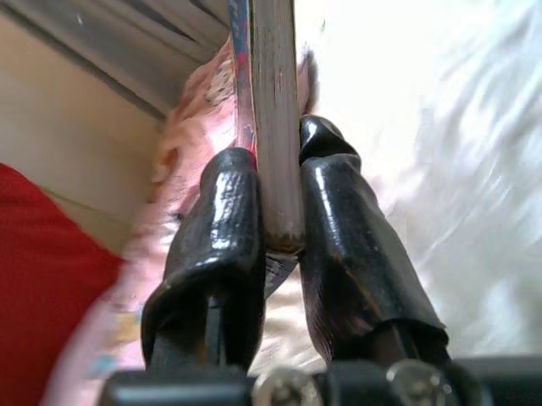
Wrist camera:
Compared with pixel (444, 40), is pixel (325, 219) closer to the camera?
yes

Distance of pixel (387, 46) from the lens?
0.490 m

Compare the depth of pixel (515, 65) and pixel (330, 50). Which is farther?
pixel (330, 50)

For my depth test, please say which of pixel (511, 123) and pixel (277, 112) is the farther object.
pixel (511, 123)

